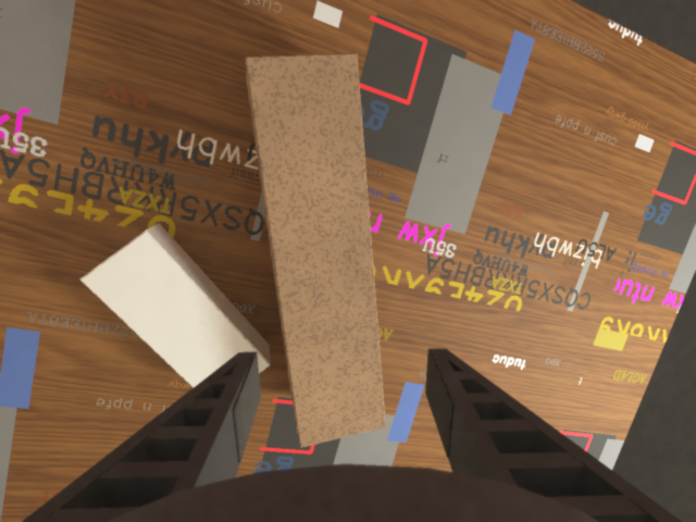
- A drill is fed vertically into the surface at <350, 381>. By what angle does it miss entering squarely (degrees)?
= 0
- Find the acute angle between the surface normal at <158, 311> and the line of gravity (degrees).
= 0
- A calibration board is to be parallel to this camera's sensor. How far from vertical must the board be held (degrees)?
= 71
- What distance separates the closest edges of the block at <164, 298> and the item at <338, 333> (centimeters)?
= 1
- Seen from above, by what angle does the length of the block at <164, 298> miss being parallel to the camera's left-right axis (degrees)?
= 54
